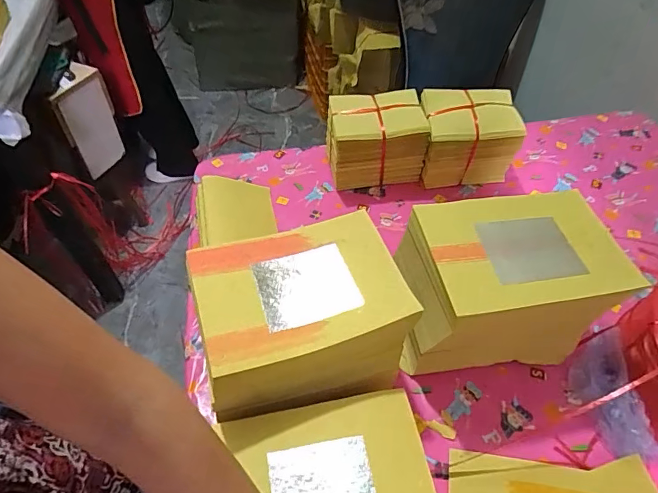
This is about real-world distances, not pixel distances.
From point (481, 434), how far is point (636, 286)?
25.4cm

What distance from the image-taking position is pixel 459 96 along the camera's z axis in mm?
782

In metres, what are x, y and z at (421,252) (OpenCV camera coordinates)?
(0.107, 0.007, 0.517)

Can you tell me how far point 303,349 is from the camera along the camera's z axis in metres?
0.457

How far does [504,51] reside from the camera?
141.9cm

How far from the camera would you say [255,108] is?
7.609 feet

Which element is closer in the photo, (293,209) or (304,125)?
(293,209)

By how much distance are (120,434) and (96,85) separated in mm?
1368

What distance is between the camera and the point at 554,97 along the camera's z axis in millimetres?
1487

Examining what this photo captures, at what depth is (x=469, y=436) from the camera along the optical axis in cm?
56.2

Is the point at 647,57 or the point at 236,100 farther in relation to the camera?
the point at 236,100

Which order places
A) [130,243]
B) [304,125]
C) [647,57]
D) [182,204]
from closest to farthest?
1. [647,57]
2. [130,243]
3. [182,204]
4. [304,125]

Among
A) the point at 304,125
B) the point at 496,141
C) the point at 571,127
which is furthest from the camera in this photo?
the point at 304,125

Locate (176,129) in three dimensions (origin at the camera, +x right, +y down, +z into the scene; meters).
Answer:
(-0.654, -0.503, 1.912)

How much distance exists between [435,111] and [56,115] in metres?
1.110

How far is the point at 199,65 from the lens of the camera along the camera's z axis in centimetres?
250.5

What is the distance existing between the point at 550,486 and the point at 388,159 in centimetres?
53.6

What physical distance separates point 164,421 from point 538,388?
0.512 meters

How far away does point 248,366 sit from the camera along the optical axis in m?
0.436

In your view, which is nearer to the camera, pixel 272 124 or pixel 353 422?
pixel 353 422

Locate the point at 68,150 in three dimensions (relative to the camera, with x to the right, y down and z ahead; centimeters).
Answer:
(-80.8, -29.7, 138.1)

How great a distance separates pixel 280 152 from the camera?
900 millimetres

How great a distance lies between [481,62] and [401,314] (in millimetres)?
1276
